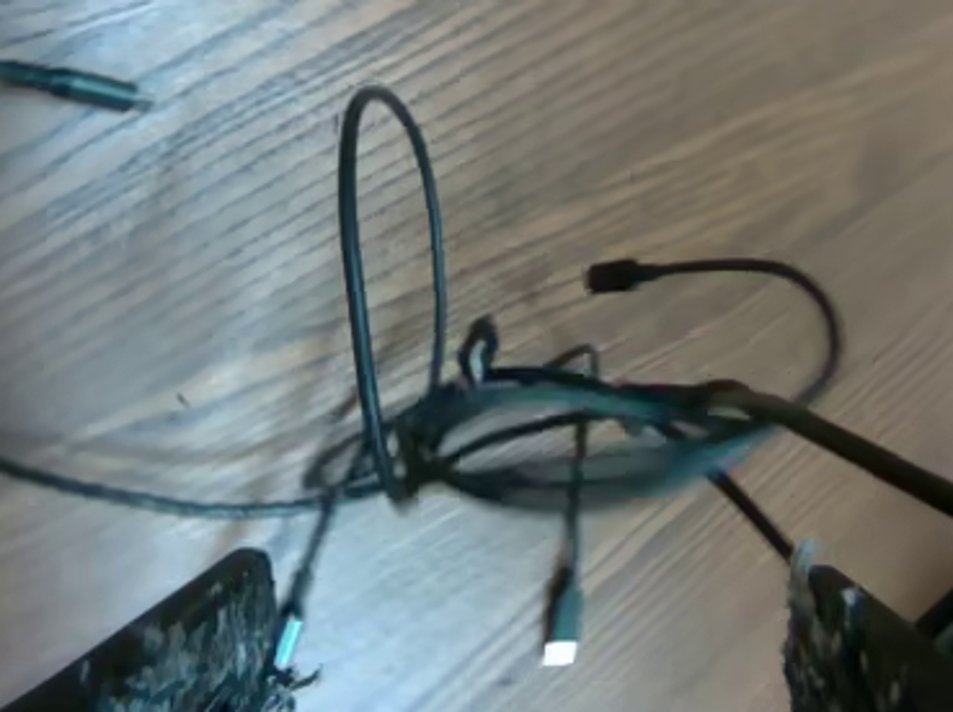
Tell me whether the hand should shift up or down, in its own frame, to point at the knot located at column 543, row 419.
down
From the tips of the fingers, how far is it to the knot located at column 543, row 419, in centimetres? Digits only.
28.7
